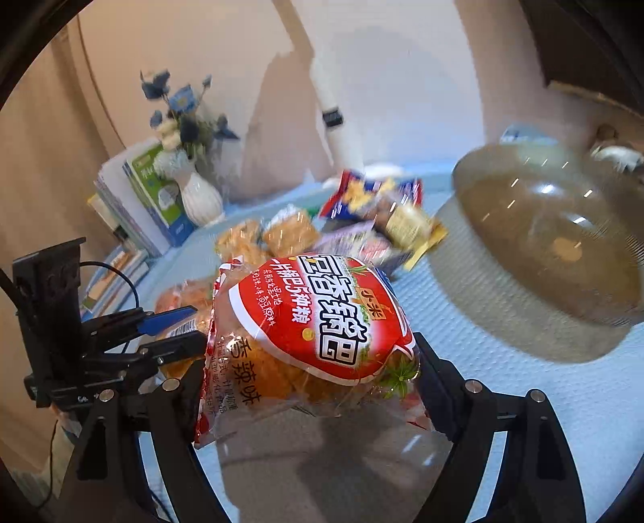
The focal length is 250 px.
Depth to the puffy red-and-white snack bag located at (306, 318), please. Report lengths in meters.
0.083 m

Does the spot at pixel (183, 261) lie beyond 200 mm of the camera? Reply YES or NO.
YES

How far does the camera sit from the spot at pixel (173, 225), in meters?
0.533 m

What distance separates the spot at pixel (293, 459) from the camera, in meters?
0.133 m

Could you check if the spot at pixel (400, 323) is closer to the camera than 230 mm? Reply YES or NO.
YES

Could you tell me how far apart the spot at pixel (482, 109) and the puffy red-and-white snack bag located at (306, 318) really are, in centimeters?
46.4 cm

